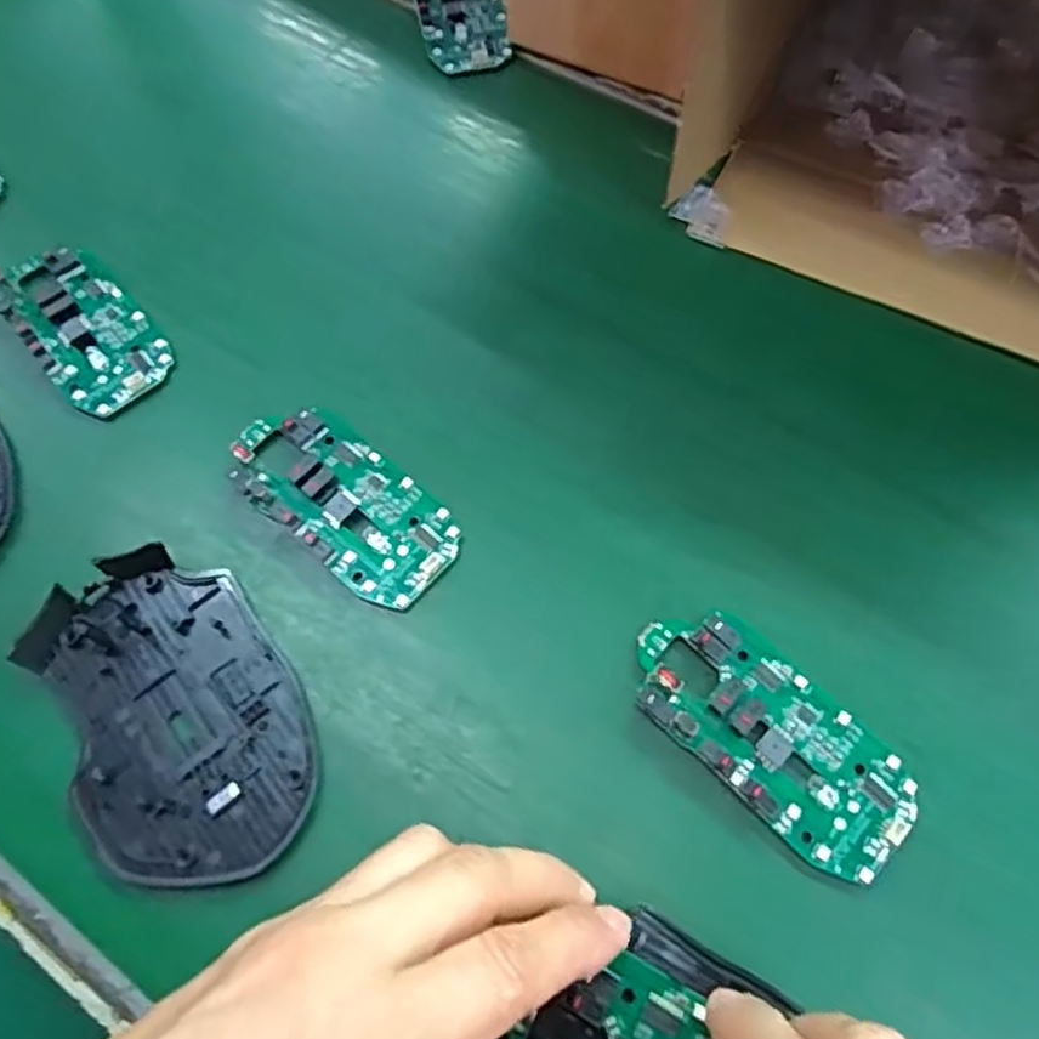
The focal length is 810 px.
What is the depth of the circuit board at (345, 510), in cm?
30.6
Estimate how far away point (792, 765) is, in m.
0.259
